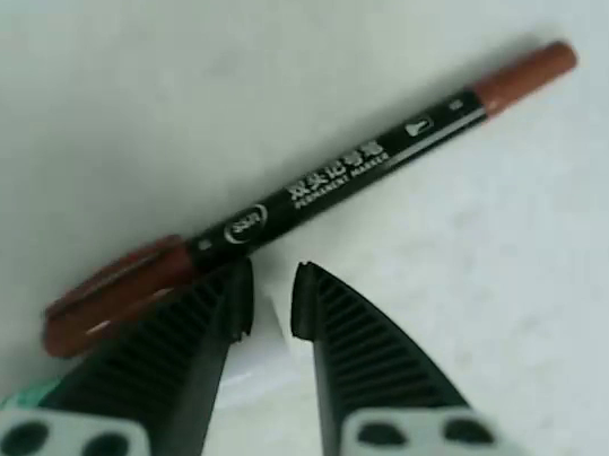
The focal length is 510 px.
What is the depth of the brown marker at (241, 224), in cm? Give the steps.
Physical size ≈ 16.9 cm
Edge pixels: (43, 338), (562, 41)
Apparent size = √((562 - 43)² + (338 - 41)²) = 598 px
Distance from the camera = focal length × physical size / apparent size = 510 × 16.9 / 598 = 14.4 cm
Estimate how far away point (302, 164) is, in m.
0.15
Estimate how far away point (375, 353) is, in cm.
9.7
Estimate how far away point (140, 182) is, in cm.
14.2
